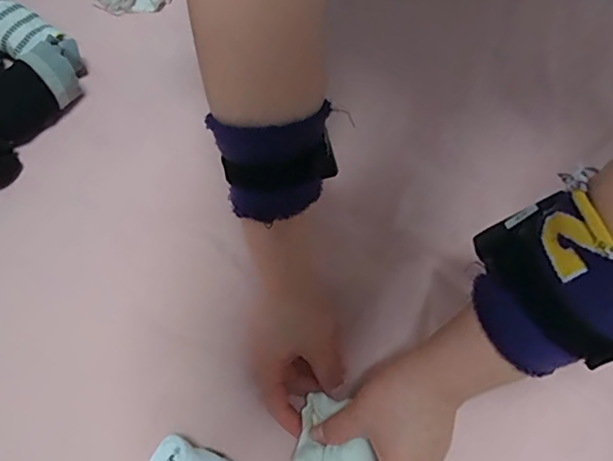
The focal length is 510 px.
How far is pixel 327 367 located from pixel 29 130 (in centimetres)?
37.2

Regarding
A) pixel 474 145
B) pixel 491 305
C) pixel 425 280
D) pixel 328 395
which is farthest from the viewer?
pixel 474 145

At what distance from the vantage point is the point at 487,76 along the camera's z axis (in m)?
0.576

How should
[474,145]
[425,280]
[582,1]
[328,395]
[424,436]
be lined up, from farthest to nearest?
[582,1] > [474,145] > [425,280] > [328,395] > [424,436]

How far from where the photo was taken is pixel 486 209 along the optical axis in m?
0.528

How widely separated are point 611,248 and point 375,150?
283 mm

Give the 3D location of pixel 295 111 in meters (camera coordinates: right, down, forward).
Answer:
(-0.007, -0.077, 0.327)

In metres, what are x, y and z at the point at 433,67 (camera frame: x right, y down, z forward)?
(0.137, -0.178, 0.568)

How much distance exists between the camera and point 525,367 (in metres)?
0.326

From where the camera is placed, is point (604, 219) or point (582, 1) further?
point (582, 1)

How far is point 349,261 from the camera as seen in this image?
1.596 ft

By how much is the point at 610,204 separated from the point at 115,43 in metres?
0.491

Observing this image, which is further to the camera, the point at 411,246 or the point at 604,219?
the point at 411,246

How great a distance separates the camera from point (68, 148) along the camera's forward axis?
0.513m

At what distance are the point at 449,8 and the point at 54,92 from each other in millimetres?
447

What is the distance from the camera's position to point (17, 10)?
0.491 m

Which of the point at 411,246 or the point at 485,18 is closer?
the point at 411,246

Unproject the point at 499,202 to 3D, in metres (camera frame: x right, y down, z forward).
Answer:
(0.185, -0.029, 0.531)

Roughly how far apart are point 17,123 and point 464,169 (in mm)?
457

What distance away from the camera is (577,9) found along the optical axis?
0.619 meters

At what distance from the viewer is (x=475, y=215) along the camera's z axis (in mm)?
524

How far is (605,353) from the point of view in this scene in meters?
0.303
